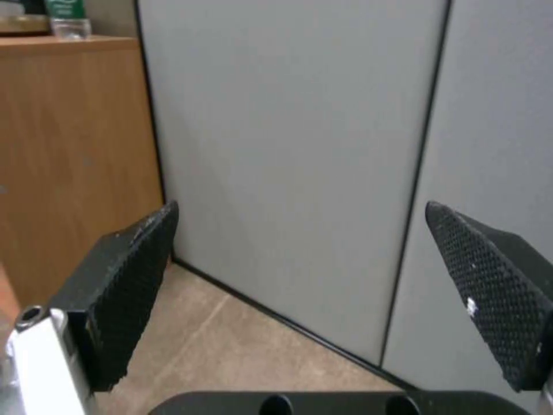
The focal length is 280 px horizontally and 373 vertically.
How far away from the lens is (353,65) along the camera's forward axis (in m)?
0.379

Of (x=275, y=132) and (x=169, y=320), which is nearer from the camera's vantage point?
(x=275, y=132)

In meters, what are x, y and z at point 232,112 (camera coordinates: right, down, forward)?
(-0.083, -0.129, 0.512)

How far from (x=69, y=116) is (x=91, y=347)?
0.569 m

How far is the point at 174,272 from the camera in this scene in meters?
0.767

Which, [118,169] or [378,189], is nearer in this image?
[378,189]

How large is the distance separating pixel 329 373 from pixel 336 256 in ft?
0.673

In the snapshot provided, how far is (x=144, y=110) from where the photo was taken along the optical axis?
63.5 centimetres

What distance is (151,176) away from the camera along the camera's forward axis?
2.248 feet

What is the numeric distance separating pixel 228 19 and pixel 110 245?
43.4 centimetres

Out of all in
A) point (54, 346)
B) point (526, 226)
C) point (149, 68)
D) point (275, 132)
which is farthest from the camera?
point (149, 68)

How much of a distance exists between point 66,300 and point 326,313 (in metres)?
0.540

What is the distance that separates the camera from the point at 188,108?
564 millimetres

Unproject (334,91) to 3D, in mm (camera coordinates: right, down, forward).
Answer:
(82, -125, 404)

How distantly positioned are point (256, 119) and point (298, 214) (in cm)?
14.8

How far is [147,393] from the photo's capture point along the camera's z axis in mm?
528

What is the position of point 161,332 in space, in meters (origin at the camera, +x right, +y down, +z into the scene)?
(-0.260, 0.210, 0.625)

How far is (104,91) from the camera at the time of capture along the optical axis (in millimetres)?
551

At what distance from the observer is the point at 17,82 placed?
433 millimetres

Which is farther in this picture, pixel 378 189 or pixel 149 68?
pixel 149 68

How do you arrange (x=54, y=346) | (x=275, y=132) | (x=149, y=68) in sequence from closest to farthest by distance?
(x=54, y=346) → (x=275, y=132) → (x=149, y=68)

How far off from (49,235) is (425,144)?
2.090 ft

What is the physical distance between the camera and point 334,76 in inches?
15.63
